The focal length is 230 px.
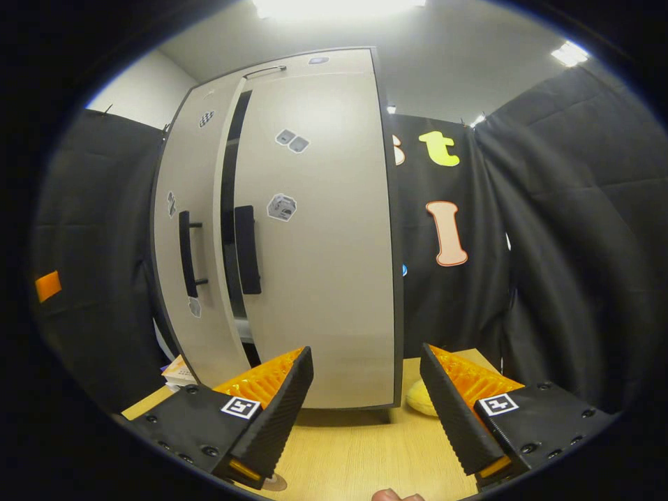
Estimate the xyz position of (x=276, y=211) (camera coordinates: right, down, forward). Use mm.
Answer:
(-84, -62, 305)

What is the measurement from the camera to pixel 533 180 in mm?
586

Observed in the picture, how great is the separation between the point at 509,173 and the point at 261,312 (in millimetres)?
1140

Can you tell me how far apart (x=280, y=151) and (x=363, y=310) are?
0.306 m

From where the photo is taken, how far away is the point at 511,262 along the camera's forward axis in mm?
770

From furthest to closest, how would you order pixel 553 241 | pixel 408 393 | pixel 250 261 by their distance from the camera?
pixel 553 241
pixel 408 393
pixel 250 261

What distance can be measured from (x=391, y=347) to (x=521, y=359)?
0.810 m

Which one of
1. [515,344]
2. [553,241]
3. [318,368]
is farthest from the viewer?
[515,344]

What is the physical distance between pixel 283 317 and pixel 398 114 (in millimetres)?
1309

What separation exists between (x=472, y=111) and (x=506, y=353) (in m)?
1.647

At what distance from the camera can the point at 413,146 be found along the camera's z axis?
94.3 cm

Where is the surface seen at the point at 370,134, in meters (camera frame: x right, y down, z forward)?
(0.054, -0.217, 0.314)

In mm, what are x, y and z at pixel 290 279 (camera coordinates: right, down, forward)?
(-65, 47, 316)

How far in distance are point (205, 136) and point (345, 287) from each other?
0.973ft

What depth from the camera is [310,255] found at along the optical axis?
1.043ft

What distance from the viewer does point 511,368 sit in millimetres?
617

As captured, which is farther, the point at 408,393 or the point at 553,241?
the point at 553,241

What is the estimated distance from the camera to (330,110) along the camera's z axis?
303 millimetres

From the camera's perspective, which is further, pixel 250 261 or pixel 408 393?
pixel 408 393

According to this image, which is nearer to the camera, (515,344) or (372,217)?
(372,217)

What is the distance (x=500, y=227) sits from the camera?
0.813 metres

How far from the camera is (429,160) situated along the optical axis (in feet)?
3.024

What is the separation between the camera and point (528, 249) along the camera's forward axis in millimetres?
653
